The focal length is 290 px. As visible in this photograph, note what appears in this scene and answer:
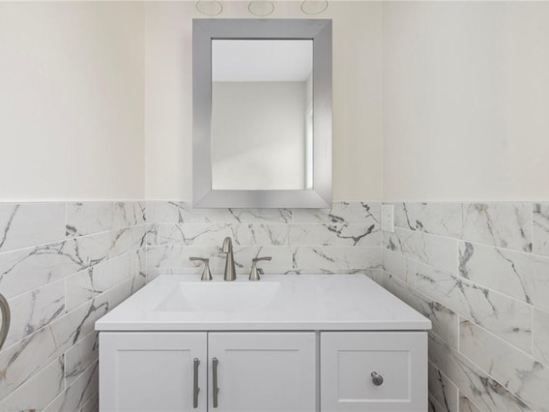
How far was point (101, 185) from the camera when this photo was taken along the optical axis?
3.15 feet

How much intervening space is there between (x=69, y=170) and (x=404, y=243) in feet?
3.78

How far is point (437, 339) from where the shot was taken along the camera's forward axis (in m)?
0.92

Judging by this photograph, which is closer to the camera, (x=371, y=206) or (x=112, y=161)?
(x=112, y=161)

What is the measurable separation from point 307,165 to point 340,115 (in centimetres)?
29

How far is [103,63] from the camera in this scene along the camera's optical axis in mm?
984

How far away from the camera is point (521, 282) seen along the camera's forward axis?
63cm

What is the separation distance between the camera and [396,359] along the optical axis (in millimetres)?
782

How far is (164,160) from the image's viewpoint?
4.21 feet

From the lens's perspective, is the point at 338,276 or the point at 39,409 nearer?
the point at 39,409

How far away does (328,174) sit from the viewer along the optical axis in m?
1.25

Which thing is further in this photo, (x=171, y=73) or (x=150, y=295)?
(x=171, y=73)

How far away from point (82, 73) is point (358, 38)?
3.67 feet

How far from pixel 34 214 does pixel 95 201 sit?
234 mm

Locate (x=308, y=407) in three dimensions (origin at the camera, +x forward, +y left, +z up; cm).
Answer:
(76, -9, -53)

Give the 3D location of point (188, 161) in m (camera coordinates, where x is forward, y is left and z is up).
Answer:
(1.29, 0.39, 0.20)

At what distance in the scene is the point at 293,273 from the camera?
4.26ft

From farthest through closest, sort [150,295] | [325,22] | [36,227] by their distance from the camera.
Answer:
[325,22], [150,295], [36,227]

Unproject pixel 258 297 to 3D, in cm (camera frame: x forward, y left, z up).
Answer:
(115, 7, -36)

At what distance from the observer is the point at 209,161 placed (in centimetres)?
123

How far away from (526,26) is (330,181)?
2.42 ft

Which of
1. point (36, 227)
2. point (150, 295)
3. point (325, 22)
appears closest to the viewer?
point (36, 227)

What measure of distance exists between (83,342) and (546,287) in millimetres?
1162
